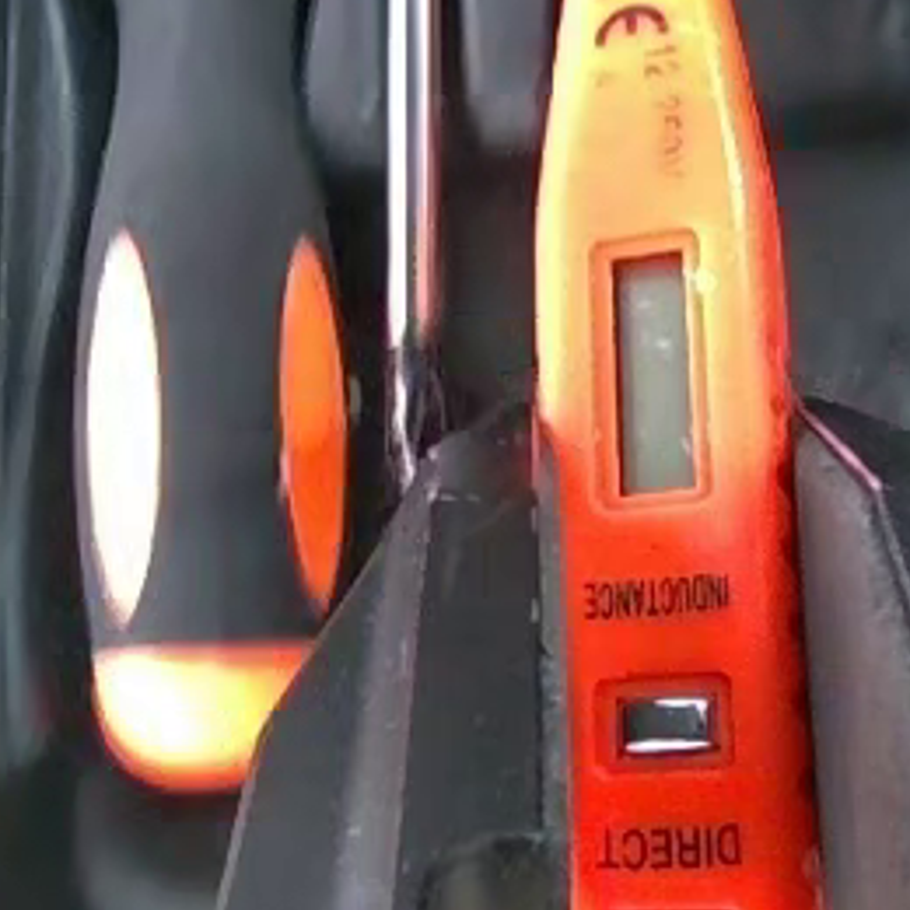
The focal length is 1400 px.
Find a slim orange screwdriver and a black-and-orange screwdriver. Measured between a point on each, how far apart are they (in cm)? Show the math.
Slim orange screwdriver: pixel (666, 407), depth ≈ 9.1 cm
Black-and-orange screwdriver: pixel (215, 393), depth ≈ 11.3 cm
Gap in the image plane ≈ 3.5 cm
Depth gap = 11.3 - 9.1 = 2.2 cm
Total distance = √(gap in the image plane² + depth gap²) = √(3.5² + 2.2²) = 4.1 cm
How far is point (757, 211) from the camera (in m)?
0.10
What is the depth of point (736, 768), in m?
0.09
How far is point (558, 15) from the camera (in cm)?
11.5
